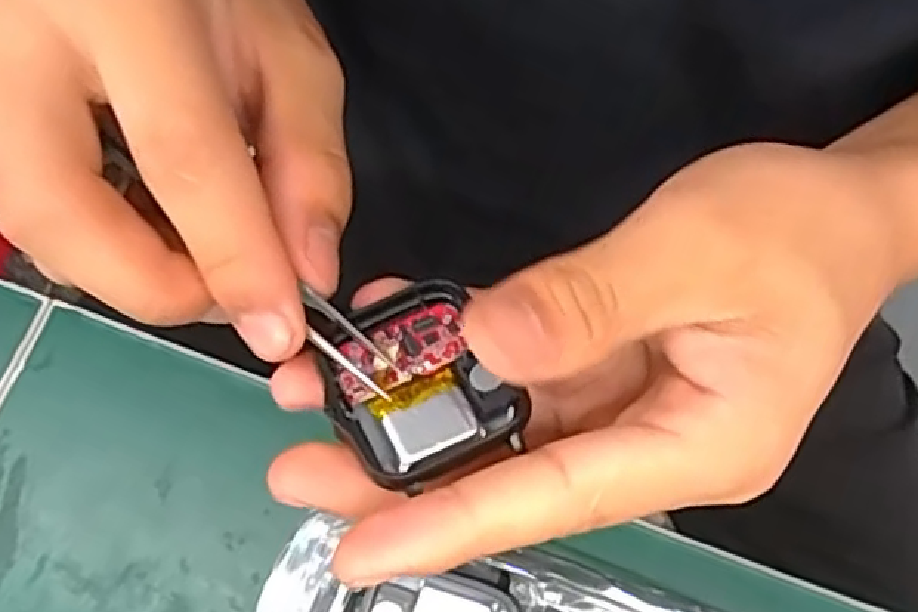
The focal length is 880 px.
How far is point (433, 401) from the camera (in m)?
0.18
